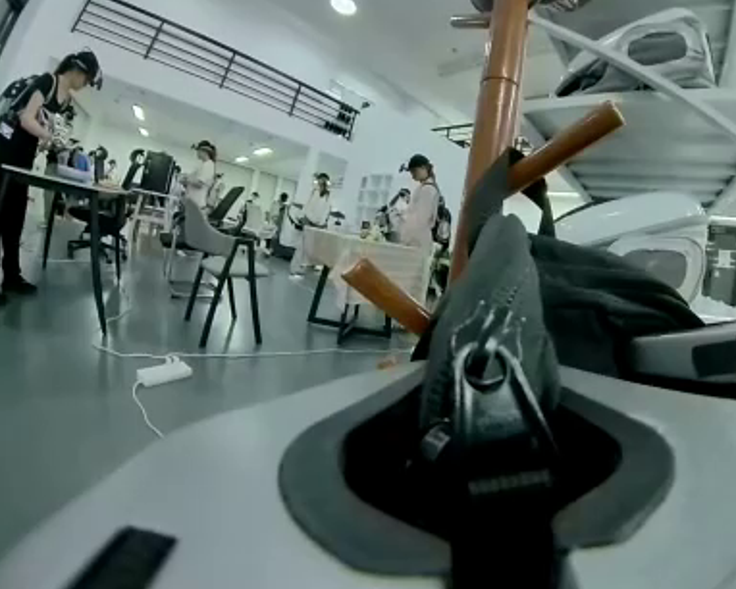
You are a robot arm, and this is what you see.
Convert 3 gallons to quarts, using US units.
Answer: 3 US gallons is equal to 12 US quarts.
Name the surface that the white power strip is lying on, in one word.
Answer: Floor
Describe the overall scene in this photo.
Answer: This is a bright indoor room with white walls, a grey-green floor and a black railing along an upper level. Several people wearing headgear stand at tables in the background, with chairs nearby. In the foreground are a brown post with pegs, some black fabric with a metal zipper pull or clip, and a pale surface with a dark-rimmed opening.
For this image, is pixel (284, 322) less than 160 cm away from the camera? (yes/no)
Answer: No
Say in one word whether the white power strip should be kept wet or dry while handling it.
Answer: Dry
